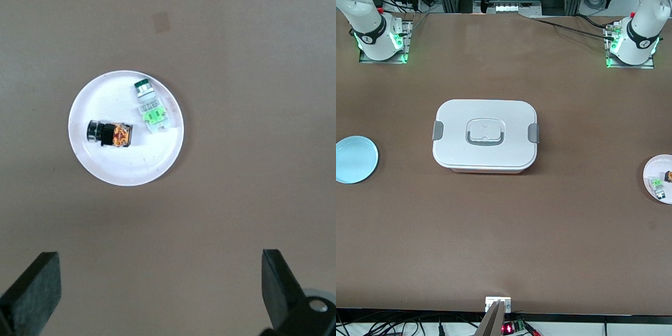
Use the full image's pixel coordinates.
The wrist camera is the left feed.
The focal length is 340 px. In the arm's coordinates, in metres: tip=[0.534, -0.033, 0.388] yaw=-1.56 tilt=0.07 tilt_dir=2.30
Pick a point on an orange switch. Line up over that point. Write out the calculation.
Orange switch: pixel (110, 133)
Going straight down, the gripper lands at: (192, 133)
Error right in the image ≈ -0.126 m
Error up in the image ≈ 0.006 m
Image right, in the arm's axes = (cos(yaw), sin(yaw)) = (cos(-1.56), sin(-1.56)) = (0.011, -1.000)
Image up, in the arm's axes = (-sin(yaw), cos(yaw)) = (1.000, 0.011)
Move = error right * image right + error up * image up = -0.126 * (0.011, -1.000) + 0.006 * (1.000, 0.011) = (0.005, 0.126) m
Target = tip + move = (0.534, -0.033) + (0.005, 0.126) = (0.539, 0.093) m
Length of the move = sqrt(0.005^2 + 0.126^2) = 0.126 m
Lined up already (within 0.02 m)? 0.126 >= 0.02, so no
